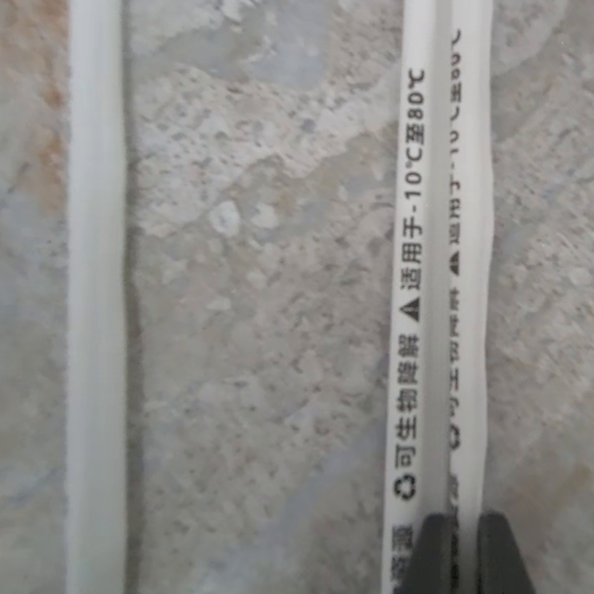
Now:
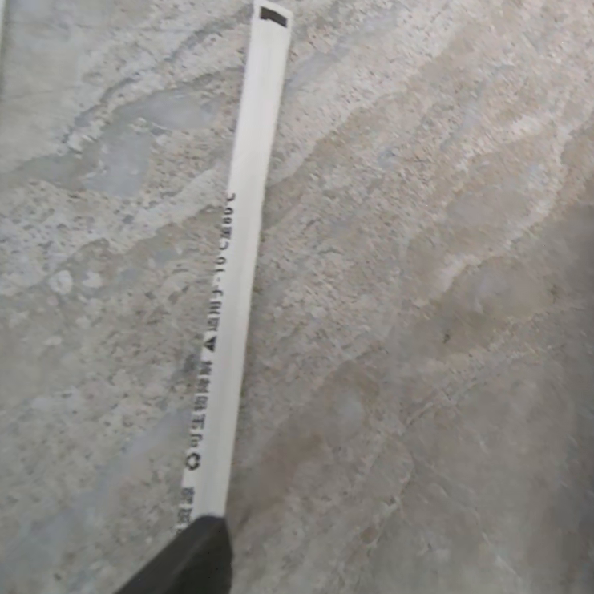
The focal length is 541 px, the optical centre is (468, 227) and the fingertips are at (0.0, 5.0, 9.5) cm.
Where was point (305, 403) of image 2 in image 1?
[565, 417]
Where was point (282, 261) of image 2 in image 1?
[524, 194]
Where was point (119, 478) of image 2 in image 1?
[313, 507]
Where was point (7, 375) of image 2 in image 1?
[165, 351]
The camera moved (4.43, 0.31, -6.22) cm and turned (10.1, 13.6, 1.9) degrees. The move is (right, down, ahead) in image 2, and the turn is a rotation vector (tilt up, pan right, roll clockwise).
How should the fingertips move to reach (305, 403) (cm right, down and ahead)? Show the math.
Same point in image 1: (565, 417)
Lens distortion: small
Corrected for the turn = (565, 417) rotated by (-10.1, -13.6, -1.9) degrees = (446, 527)
Shift in x = 446 − 305 = 141 px
Pixels from centre = 446 − 468 = -22 px
Depth = (focal length × move right − pixels from centre × move ahead) ÷ shift = (541 × 4.43 − (-22) × (-6.22)) ÷ 141 = (2396.63 − 136.84) ÷ 141 = 2259.79 ÷ 141 = 16.0 cm
Right of the camera ≈ -4.8 cm
Down from the camera ≈ 4.9 cm
Offset = (right, down, depth) − fingertips = (-4.8, 4.9, 16.0) − (0.0, 5.0, 9.5) = (-4.8, -0.1, 6.5) cm
Between the fingers? no
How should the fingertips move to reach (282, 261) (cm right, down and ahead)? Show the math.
Same point in image 1: (524, 194)
Lens distortion: small
Corrected for the turn = (524, 194) rotated by (-10.1, -13.6, -1.9) degrees = (395, 290)
Shift in x = 395 − 282 = 113 px
Pixels from centre = 395 − 468 = -73 px
Depth = (focal length × move right − pixels from centre × move ahead) ÷ shift = (541 × 4.43 − (-73) × (-6.22)) ÷ 113 = (2396.63 − 454.06) ÷ 113 = 1942.57 ÷ 113 = 17.2 cm
Right of the camera = (x − centre x) × depth ÷ focal length = (282 − 468) × 17.2 ÷ 541 = -5.9 cm
Down from the camera = (y − centre y) × depth ÷ focal length = (261 − 227) × 17.2 ÷ 541 = 1.1 cm
Offset = (right, down, depth) − fingertips = (-5.9, 1.1, 17.2) − (0.0, 5.0, 9.5) = (-5.9, -3.9, 7.7) cm
Between the fingers? no
